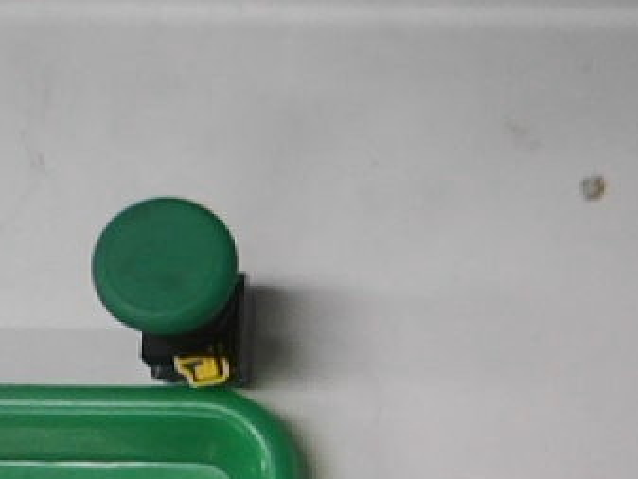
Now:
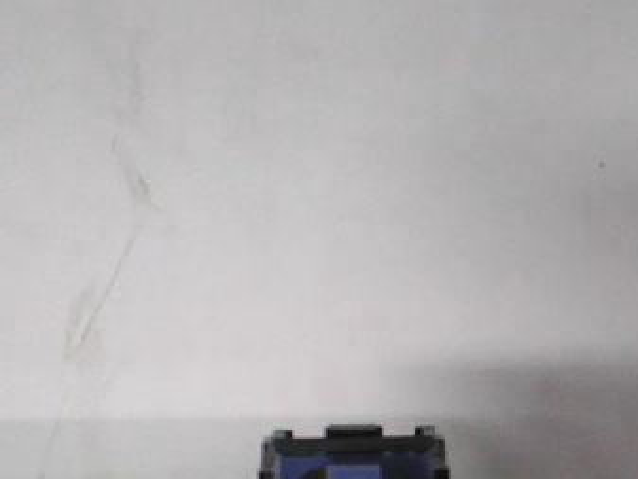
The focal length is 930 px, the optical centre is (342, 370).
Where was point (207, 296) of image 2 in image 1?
[78, 239]
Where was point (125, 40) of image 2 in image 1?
[42, 69]
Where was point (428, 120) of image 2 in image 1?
[254, 129]
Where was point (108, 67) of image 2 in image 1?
[27, 85]
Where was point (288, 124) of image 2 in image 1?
[154, 127]
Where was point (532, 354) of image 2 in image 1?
[322, 288]
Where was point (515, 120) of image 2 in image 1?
[315, 132]
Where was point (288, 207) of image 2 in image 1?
[148, 181]
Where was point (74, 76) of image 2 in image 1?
[0, 90]
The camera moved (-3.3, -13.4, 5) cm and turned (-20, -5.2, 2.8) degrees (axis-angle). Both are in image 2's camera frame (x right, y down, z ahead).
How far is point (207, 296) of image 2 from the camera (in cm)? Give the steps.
Match in image 1: (78, 239)
Lens distortion: small
With the camera's turn undone = (78, 239) rotated by (20, 5.2, -2.8) degrees = (128, -104)
Disparity in y = -104 - 296 = -400 px
Pixels from centre = -104 - 370 = -474 px
Depth = (focal length * move down - pixels from centre * move ahead) / disparity = (930 * (-13.4) - (-474) * 5) / (-400) = (-12462 - (-2370)) / (-400) = -10092 / (-400) = 25.2 cm
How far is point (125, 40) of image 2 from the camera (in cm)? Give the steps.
Match in image 1: (42, 69)
Lens distortion: small
With the camera's turn undone = (42, 69) rotated by (20, 5.2, -2.8) degrees = (59, -321)
Disparity in y = -321 - 40 = -361 px
Pixels from centre = -321 - 370 = -691 px
Depth = (focal length * move down - pixels from centre * move ahead) / disparity = (930 * (-13.4) - (-691) * 5) / (-361) = (-12462 - (-3455)) / (-361) = -9007 / (-361) = 25.0 cm
